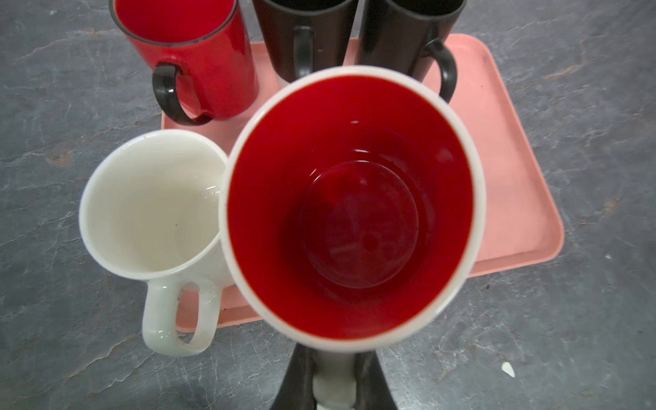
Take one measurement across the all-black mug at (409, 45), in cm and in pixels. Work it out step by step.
Real size ≈ 7.9 cm
Endpoints: (360, 40), (448, 50)
Apparent size = √((448 − 360)² + (50 − 40)²) = 89 px
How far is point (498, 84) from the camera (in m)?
0.278
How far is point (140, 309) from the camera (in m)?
0.189
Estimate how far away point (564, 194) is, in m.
0.258
